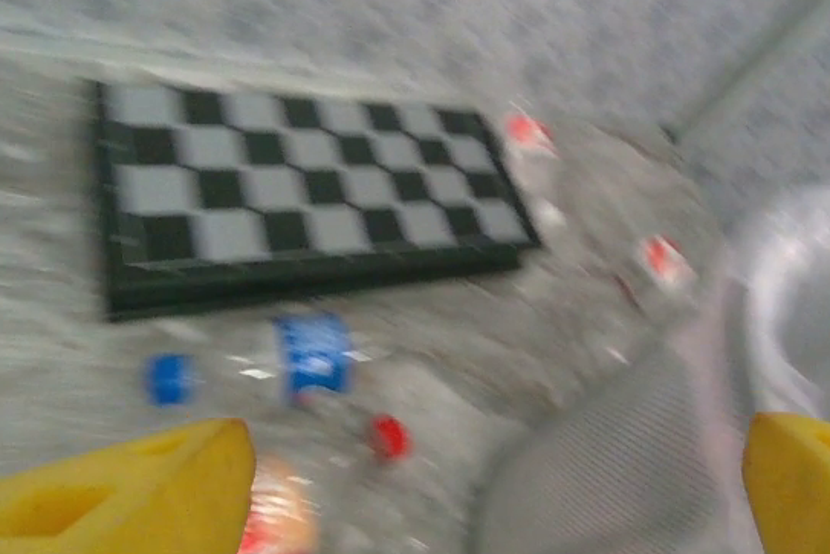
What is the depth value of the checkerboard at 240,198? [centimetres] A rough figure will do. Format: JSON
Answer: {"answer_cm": 44}
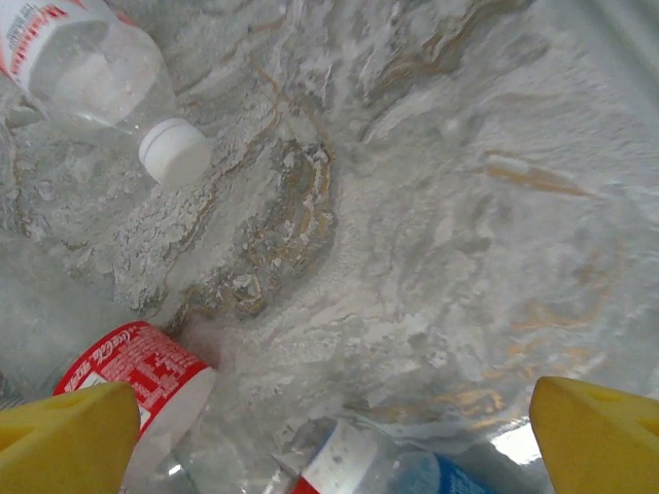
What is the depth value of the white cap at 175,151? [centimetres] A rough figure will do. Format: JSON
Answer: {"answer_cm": 19}
